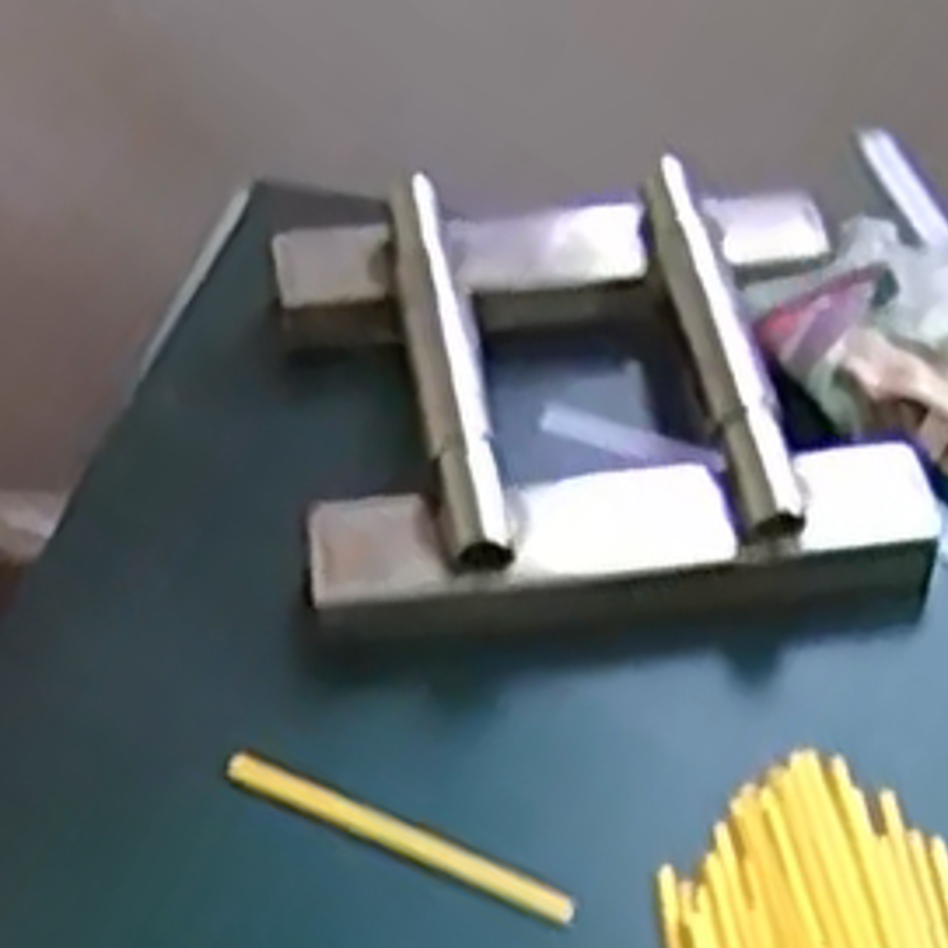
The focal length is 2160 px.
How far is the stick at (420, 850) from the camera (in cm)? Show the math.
Opposite edges: (227, 762), (574, 915)
Physical span ≈ 10.7 cm
Apparent span = √((574 - 227)² + (915 - 762)²) = 379 px
Distance from the camera = focal length · physical span / apparent span = 2160 · 10.7 / 379 = 61.0 cm
